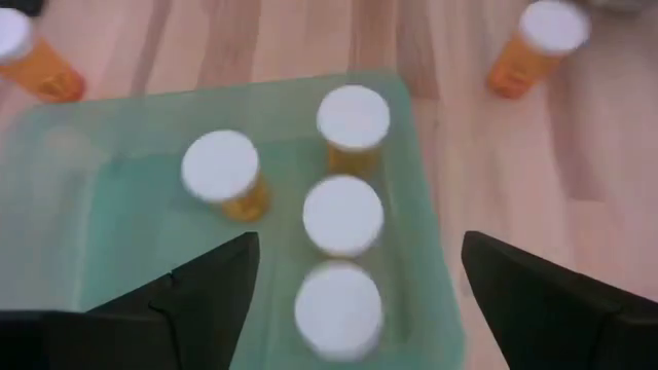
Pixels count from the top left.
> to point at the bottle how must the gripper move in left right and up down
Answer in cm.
Left 0.8 cm / down 5.4 cm.
